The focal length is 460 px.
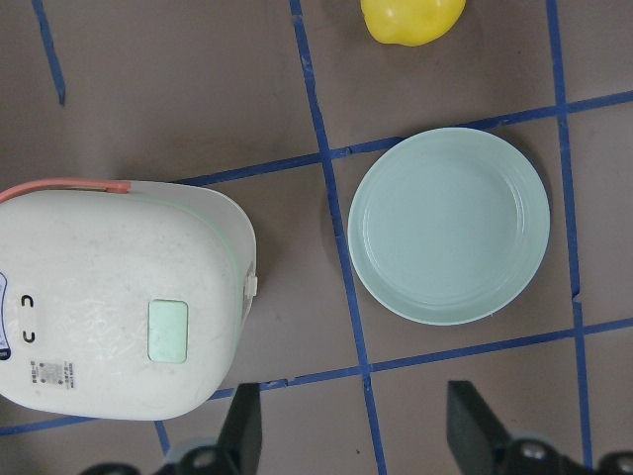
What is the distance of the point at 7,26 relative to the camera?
0.444 meters

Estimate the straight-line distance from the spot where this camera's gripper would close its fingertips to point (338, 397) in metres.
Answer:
0.387

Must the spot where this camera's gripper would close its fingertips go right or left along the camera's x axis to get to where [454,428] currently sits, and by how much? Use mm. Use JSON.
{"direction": "right", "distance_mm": 29}

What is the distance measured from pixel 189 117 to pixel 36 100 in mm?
155

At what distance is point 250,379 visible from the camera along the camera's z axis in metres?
0.521

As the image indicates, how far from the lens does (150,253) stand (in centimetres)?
30.2

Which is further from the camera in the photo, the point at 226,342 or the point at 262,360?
the point at 262,360

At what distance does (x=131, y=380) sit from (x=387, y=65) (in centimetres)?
35.8

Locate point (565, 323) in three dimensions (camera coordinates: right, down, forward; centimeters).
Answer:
(26.9, 9.8, 50.6)

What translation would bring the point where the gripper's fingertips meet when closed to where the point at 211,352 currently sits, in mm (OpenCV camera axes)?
(-89, 23, 161)

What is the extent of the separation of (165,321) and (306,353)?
236 mm

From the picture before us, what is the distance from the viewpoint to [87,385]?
0.319 metres

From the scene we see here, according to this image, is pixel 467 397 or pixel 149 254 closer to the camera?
pixel 467 397

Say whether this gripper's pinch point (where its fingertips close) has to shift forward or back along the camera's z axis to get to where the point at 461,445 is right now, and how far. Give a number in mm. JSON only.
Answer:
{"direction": "back", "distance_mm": 32}

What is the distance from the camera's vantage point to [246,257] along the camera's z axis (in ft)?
1.298

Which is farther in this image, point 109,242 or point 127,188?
point 127,188

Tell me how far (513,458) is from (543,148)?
428 mm

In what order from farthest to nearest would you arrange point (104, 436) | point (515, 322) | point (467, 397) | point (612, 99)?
point (104, 436) → point (515, 322) → point (612, 99) → point (467, 397)

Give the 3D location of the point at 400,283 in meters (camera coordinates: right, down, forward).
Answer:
(0.082, 0.052, 0.485)

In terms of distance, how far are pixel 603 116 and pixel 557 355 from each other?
26.2 centimetres

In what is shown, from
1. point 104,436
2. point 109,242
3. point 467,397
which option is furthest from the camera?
point 104,436

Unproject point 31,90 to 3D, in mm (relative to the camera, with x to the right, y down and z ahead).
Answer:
(-292, -144, 456)

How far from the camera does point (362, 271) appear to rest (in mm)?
471

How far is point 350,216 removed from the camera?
0.457 metres

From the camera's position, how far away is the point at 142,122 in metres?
0.462

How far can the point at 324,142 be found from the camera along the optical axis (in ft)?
1.529

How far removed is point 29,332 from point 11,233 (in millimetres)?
69
